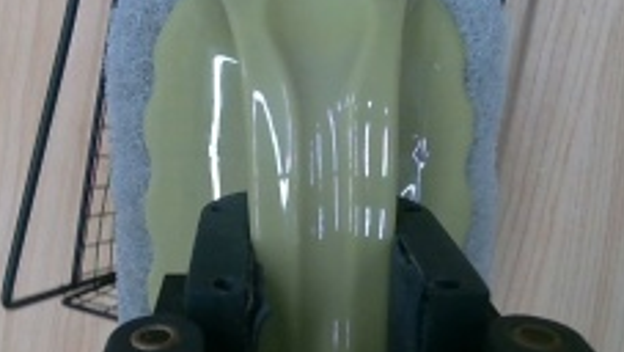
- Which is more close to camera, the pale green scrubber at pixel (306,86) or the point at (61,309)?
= pale green scrubber at pixel (306,86)
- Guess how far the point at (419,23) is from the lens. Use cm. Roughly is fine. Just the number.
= 10
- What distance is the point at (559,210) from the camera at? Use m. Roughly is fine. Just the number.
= 0.28
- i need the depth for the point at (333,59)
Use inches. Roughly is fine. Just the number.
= 3
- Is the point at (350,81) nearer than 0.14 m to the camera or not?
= yes
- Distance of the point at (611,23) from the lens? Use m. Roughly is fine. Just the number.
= 0.27
